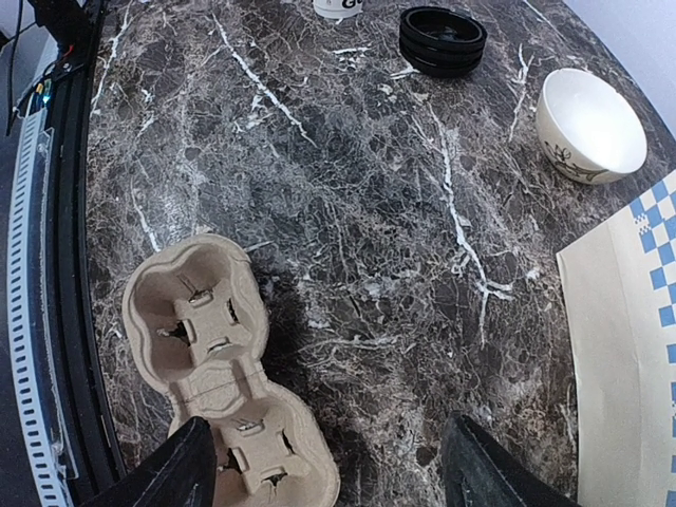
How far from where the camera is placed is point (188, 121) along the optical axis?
33.6 centimetres

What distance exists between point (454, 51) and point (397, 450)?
348 mm

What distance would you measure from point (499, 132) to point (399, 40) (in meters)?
0.14

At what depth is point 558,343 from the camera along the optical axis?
251mm

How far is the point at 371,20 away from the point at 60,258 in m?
0.44

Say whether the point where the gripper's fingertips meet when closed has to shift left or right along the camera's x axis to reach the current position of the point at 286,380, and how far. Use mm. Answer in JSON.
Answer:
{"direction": "left", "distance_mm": 31}

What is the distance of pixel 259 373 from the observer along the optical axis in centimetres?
21.9

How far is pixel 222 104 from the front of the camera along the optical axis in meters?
0.34

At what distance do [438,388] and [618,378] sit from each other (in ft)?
0.45

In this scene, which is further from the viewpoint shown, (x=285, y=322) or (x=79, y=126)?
(x=79, y=126)

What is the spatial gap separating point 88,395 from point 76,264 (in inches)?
4.97

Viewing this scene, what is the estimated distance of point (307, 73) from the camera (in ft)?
1.14

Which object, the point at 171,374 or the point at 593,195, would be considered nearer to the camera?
the point at 171,374

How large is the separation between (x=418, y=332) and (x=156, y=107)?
1.149 feet

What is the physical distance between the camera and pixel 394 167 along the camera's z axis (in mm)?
306

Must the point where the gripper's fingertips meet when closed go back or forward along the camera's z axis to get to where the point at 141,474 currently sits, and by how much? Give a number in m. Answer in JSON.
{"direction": "back", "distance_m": 0.033}

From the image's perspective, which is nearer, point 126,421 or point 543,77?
point 126,421

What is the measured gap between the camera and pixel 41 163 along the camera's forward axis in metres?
0.33

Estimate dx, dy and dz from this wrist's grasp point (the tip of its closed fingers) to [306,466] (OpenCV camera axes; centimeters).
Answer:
(-1.6, 10.3, 14.0)

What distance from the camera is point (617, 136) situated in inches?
10.20

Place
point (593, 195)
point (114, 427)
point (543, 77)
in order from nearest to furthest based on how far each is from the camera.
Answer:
point (114, 427) < point (593, 195) < point (543, 77)

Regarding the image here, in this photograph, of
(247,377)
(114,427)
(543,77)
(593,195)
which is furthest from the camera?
(543,77)

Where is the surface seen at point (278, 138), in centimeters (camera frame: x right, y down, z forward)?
(-4.6, -10.7, 32.2)

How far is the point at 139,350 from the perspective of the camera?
0.23 metres

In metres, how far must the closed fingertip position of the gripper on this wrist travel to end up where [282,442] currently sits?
0.17

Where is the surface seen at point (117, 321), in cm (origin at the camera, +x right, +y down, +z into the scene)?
(-18.4, 5.9, 27.6)

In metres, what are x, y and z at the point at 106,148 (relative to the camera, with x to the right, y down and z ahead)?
(-0.244, -0.117, 0.336)
